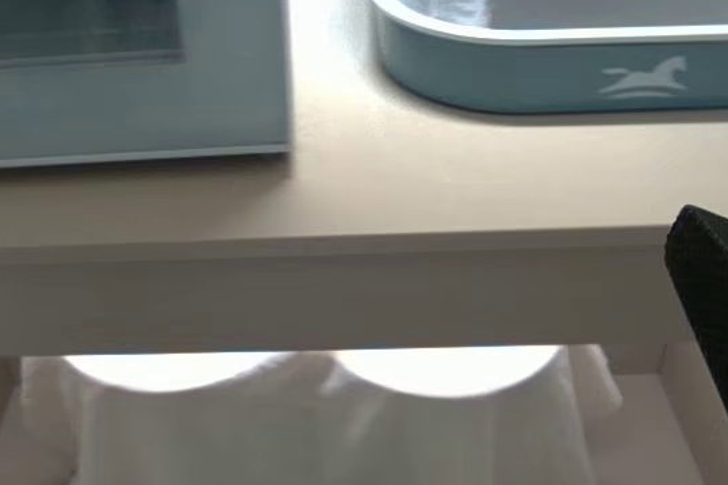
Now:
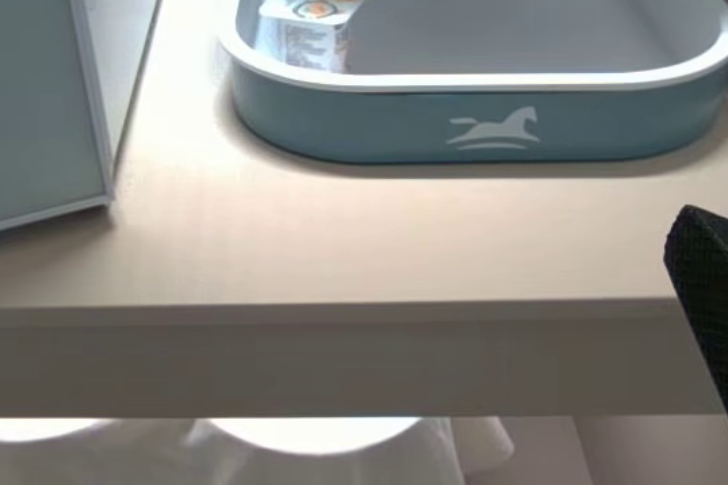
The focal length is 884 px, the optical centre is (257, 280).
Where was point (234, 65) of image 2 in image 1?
[388, 27]
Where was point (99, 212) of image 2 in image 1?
[281, 159]
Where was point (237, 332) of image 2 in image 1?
[427, 260]
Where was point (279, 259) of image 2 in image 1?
[460, 195]
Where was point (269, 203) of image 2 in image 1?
[438, 149]
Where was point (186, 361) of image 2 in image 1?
[375, 289]
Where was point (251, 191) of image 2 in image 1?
[418, 139]
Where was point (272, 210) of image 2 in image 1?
[443, 155]
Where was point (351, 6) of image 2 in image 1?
out of view
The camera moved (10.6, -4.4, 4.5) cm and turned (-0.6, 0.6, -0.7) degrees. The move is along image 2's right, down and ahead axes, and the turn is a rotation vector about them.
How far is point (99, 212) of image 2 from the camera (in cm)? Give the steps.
In image 1: (281, 159)
Lens distortion: small
Corrected for the turn = (281, 159) rotated by (0.6, -0.6, 0.7) degrees = (273, 150)
Parallax in x = 273 - 99 = 174 px
Pixels from centre = 273 - 257 = 16 px
Depth = (focal length × move right - pixels from centre × move ahead) / parallax = (884 × 10.6 - 16 × 4.5) / 174 = (9370.4 - 72) / 174 = 9298.4 / 174 = 53.4 cm
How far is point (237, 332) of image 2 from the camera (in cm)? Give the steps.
In image 1: (427, 260)
Lens distortion: small
Corrected for the turn = (427, 260) rotated by (0.6, -0.6, 0.7) degrees = (418, 253)
Parallax in x = 418 - 237 = 181 px
Pixels from centre = 418 - 257 = 161 px
Depth = (focal length × move right - pixels from centre × move ahead) / parallax = (884 × 10.6 - 161 × 4.5) / 181 = (9370.4 - 724.5) / 181 = 8645.9 / 181 = 47.8 cm
